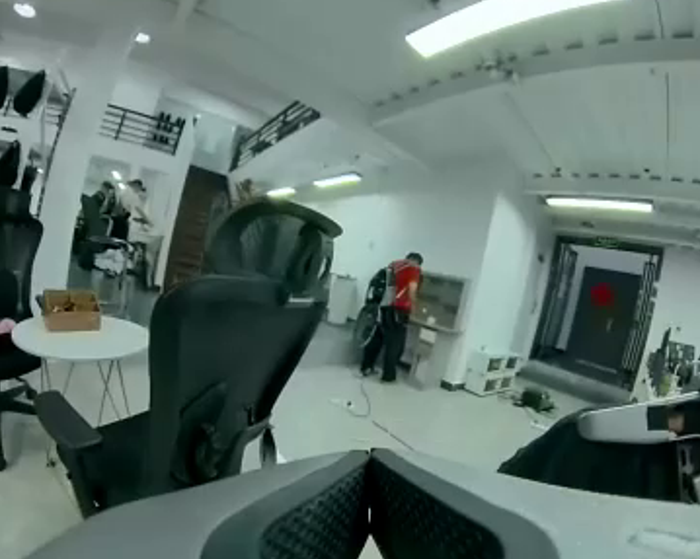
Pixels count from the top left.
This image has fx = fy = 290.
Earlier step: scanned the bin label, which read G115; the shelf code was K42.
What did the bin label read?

G115

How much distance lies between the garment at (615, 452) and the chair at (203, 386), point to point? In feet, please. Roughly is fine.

roughly 2 feet

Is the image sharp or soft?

The image is rather soft, with little fine detail visible.

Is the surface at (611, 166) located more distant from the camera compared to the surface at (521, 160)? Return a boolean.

false

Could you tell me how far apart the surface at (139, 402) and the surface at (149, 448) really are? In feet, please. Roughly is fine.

roughly 6 feet

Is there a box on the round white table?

Yes, a brown box sits on the round white table.

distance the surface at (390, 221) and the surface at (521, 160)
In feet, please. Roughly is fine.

roughly 6 feet

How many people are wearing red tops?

Just one

